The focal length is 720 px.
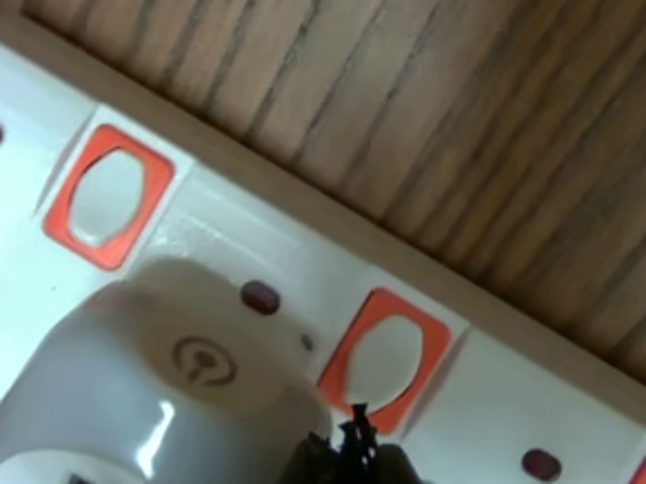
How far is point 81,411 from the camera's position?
0.095 m

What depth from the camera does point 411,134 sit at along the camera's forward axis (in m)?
0.130

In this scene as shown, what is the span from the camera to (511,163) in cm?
12.7

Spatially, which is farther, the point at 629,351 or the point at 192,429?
the point at 629,351

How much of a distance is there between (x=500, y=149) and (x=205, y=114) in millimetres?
55

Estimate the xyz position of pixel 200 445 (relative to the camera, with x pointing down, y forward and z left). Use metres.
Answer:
(0.026, 0.093, 0.015)

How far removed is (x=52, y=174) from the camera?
12.2cm

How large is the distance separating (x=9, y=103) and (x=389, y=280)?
0.069 meters

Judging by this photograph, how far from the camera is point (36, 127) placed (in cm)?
12.2

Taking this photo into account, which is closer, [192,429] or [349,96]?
[192,429]

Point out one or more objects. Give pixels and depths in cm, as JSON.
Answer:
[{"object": "white adapter", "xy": [116, 418], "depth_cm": 9.3}]

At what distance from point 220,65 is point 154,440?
0.071 meters

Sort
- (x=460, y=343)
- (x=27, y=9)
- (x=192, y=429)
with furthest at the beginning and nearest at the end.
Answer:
(x=27, y=9)
(x=460, y=343)
(x=192, y=429)

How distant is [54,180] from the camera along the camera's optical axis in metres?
0.122

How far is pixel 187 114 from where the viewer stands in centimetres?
13.5

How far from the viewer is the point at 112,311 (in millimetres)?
103

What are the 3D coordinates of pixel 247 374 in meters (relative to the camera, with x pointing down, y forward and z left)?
(0.018, 0.103, 0.010)

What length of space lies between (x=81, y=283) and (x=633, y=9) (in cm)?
10.3
